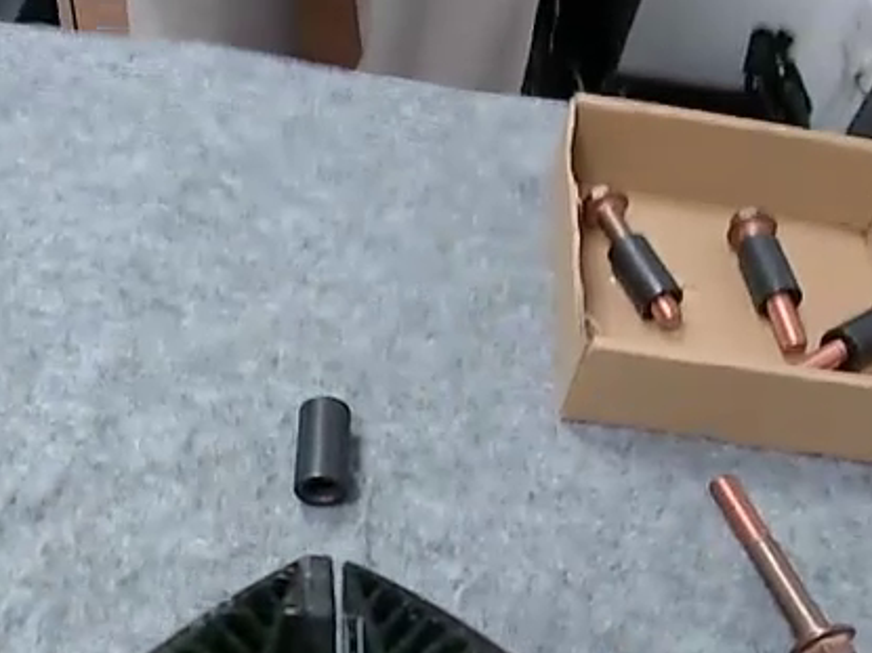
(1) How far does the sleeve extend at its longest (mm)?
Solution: 37 millimeters
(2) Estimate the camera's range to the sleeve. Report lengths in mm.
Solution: 314 millimeters
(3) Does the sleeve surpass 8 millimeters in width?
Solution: yes
